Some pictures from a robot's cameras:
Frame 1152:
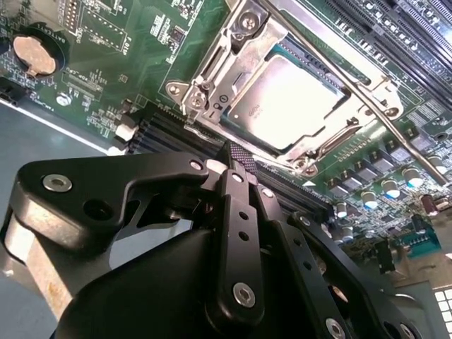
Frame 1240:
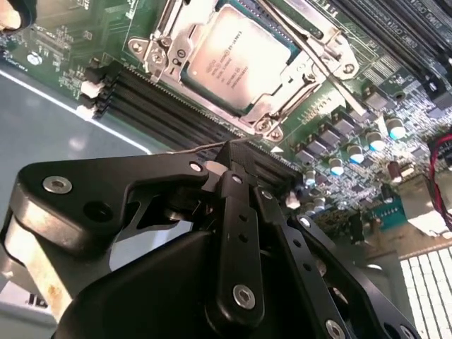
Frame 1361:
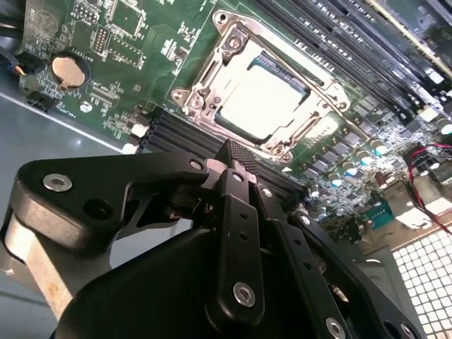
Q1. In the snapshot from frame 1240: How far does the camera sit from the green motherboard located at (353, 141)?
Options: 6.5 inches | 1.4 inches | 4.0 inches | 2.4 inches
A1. 6.5 inches

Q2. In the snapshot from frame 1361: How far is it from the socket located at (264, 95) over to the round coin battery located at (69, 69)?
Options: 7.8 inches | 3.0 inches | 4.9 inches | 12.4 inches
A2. 4.9 inches

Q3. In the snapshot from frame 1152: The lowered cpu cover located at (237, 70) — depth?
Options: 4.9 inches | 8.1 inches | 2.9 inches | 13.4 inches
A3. 4.9 inches

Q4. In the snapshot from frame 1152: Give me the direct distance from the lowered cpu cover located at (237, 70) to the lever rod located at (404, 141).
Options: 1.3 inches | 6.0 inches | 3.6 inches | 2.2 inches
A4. 3.6 inches

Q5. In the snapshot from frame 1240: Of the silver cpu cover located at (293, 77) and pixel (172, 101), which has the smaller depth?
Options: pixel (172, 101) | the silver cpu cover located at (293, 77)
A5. the silver cpu cover located at (293, 77)

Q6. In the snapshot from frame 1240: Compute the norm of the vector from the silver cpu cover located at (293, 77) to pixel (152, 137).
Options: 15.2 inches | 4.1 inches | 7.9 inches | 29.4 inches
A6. 4.1 inches

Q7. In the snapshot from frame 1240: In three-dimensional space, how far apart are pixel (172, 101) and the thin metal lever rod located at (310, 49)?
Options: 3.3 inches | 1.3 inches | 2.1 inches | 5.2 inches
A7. 3.3 inches

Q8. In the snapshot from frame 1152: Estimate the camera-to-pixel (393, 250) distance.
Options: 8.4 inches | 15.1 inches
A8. 8.4 inches

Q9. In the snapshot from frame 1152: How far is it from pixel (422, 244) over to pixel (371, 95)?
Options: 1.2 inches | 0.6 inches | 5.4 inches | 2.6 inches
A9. 5.4 inches

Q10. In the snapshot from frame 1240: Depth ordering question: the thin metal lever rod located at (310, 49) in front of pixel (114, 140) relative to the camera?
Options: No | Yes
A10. Yes

